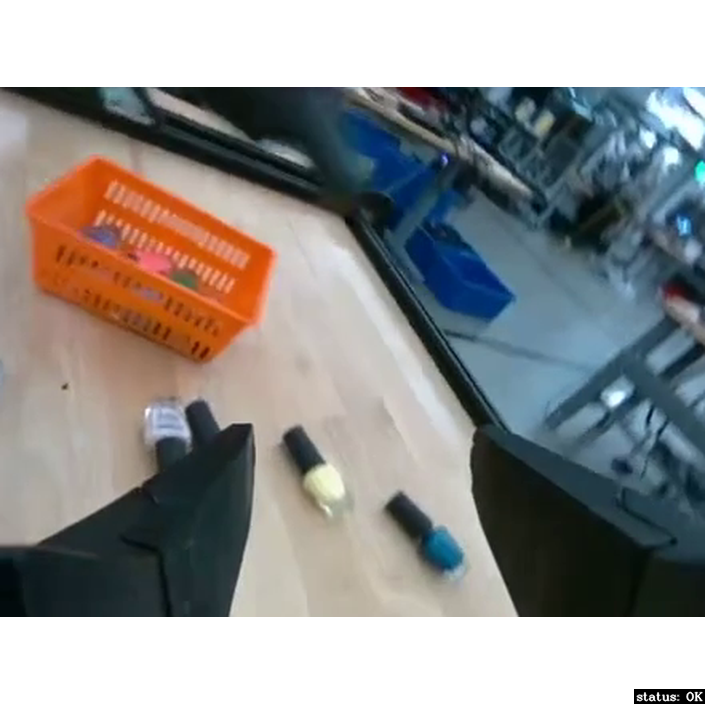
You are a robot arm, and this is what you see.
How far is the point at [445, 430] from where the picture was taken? That's 0.48 metres.
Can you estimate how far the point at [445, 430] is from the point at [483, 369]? They're about 2.45 metres apart.
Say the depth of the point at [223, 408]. 0.34 metres.
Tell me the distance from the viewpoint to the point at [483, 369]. It's 2.85 metres away.
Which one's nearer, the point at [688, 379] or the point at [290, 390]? Looks like the point at [290, 390].
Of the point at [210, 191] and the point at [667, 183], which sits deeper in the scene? the point at [667, 183]
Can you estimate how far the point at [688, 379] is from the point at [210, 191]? It's about 3.02 metres.
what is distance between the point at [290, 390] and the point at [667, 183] Roughly 5.27 metres.
